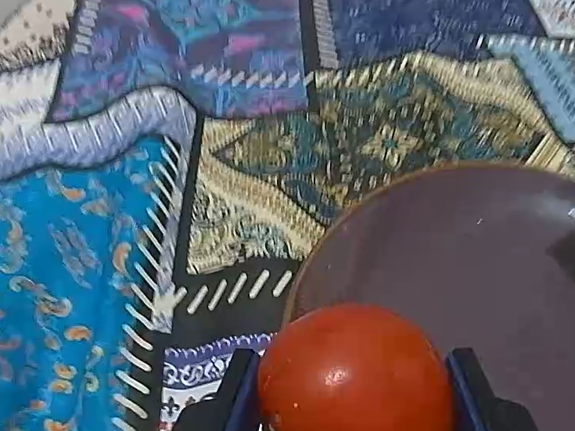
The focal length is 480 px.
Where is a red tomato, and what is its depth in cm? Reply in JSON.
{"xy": [353, 382], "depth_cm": 9.4}
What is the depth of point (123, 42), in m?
0.294
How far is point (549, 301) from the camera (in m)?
0.202
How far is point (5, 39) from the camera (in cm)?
29.5
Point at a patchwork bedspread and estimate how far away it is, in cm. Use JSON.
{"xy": [105, 212], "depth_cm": 23.1}
